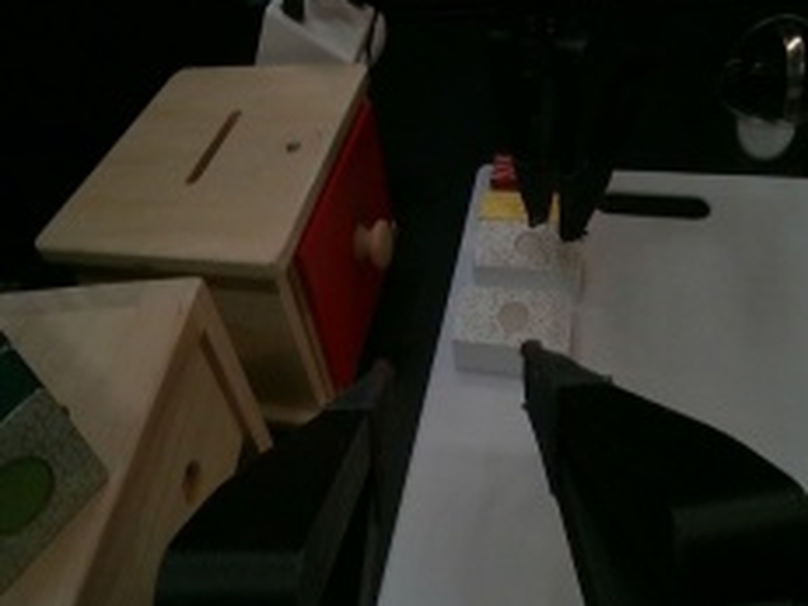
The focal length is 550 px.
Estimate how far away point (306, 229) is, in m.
0.289
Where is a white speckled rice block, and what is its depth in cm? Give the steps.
Location: (491, 327)
Endpoints: (456, 331), (571, 331)
Apparent size = 571 - 456 = 115 px
True size: about 7.0 cm
Depth = focal length * true size / apparent size = 550 * 7.0 / 115 = 33.5 cm
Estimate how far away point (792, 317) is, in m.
0.334
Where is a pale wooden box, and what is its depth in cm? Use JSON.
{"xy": [152, 376], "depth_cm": 20.0}
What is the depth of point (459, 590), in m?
0.271
